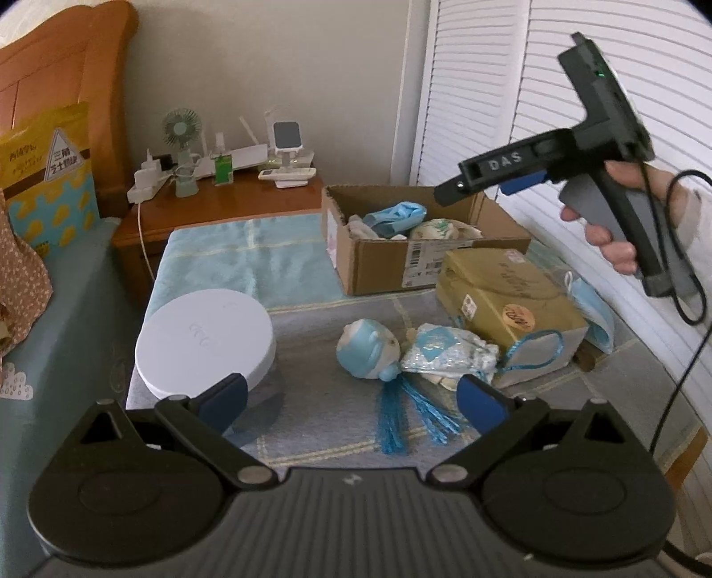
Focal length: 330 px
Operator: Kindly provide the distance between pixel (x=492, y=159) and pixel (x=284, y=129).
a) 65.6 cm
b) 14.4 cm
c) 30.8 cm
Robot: a
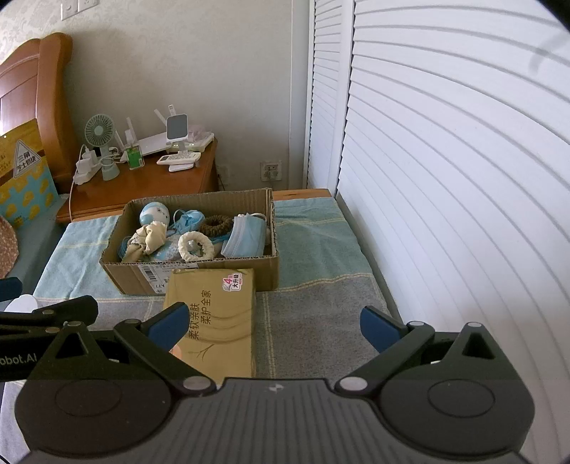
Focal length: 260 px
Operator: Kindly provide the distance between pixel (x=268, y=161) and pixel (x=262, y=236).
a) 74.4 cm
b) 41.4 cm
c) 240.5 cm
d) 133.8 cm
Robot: a
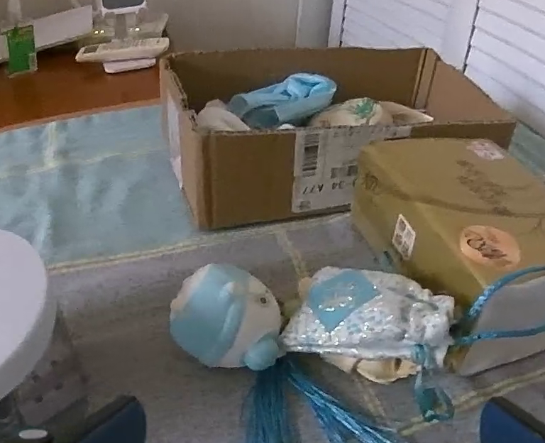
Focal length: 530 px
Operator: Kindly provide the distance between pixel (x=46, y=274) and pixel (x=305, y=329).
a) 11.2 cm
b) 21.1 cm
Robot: a
